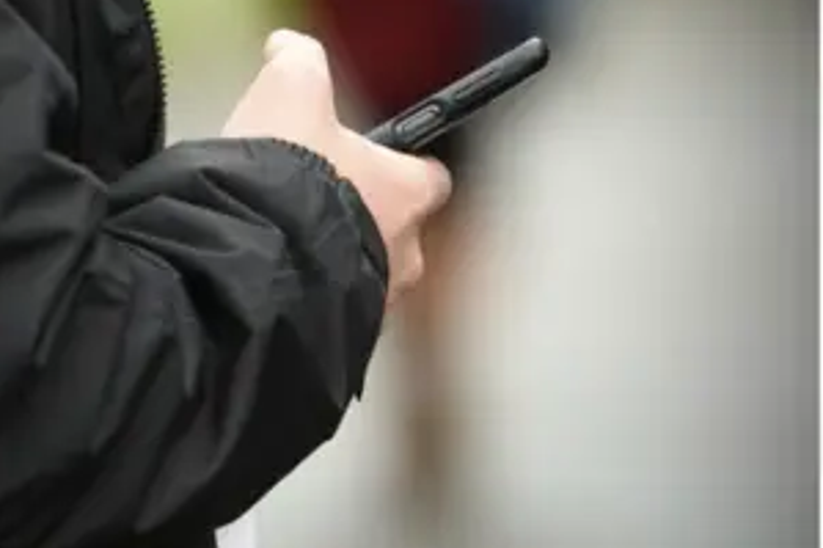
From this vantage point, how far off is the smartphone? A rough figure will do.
approximately 1.4 m
